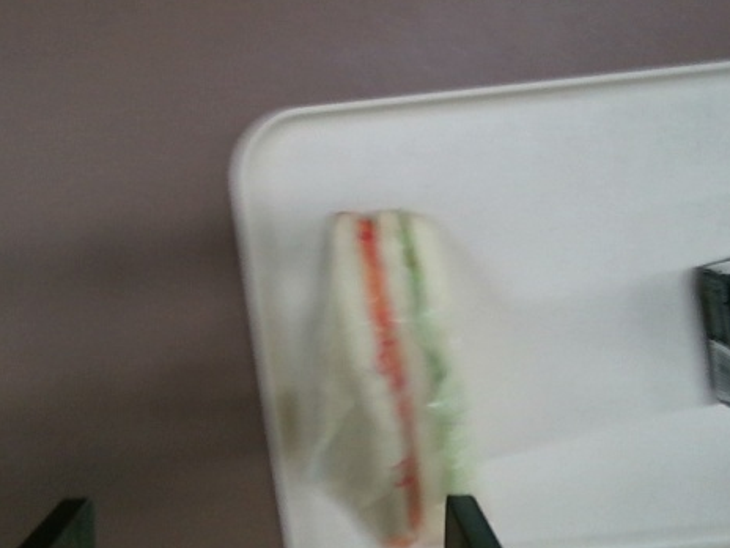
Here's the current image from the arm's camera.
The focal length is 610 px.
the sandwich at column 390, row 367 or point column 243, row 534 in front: The sandwich at column 390, row 367.
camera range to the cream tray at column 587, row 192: 0.302 m.
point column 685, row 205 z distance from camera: 0.304 m.
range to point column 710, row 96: 0.293 m.
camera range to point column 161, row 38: 0.285 m.
